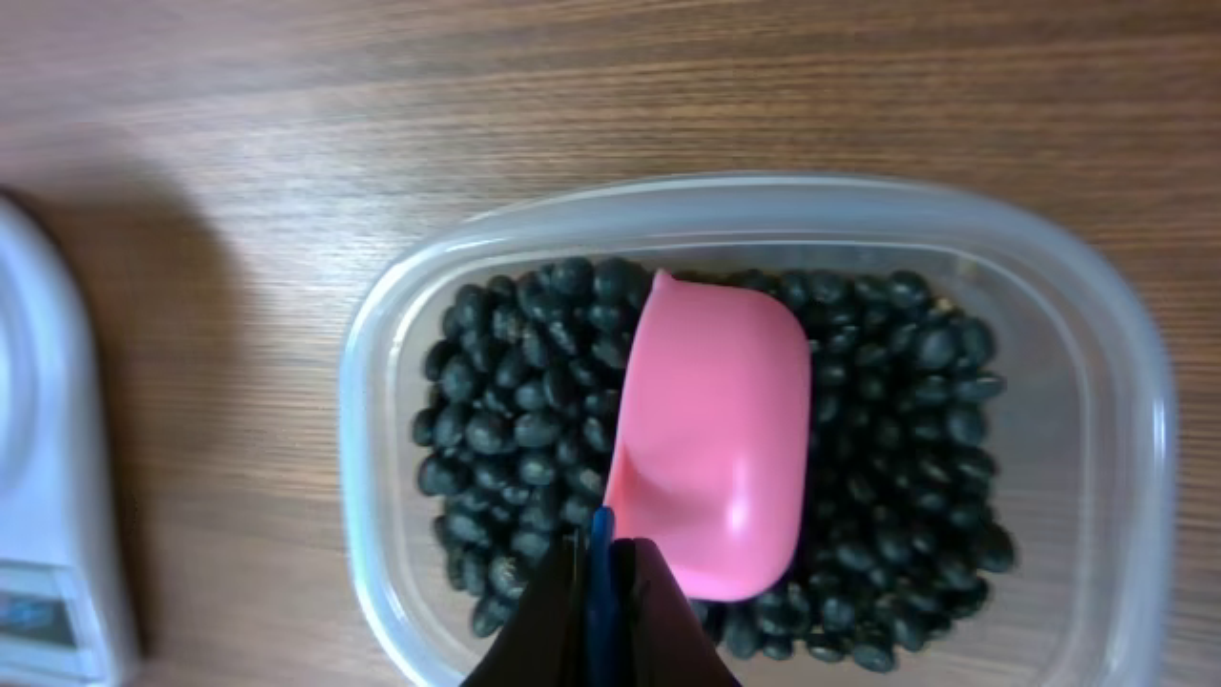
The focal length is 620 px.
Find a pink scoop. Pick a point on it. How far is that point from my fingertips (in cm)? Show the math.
Where the fingertips would meet: pixel (602, 570), depth: about 9.5 cm
Pink scoop: pixel (706, 483), depth: about 13.1 cm
Ahead = object depth - fingertip depth = 13.1 - 9.5 = 3.6 cm
Right of the fingertips: about 2.2 cm
Down from the fingertips: about -0.5 cm
Total distance = sqrt(ahead^2 + right^2 + down^2) = sqrt(3.6^2 + 2.2^2 + (-0.5)^2) = 4.2 cm
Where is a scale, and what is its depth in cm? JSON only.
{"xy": [65, 617], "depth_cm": 25.2}
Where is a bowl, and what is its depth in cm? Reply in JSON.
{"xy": [1065, 630], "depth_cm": 17.2}
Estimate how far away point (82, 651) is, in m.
0.253
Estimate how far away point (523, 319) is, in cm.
15.5
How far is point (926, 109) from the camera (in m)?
0.168
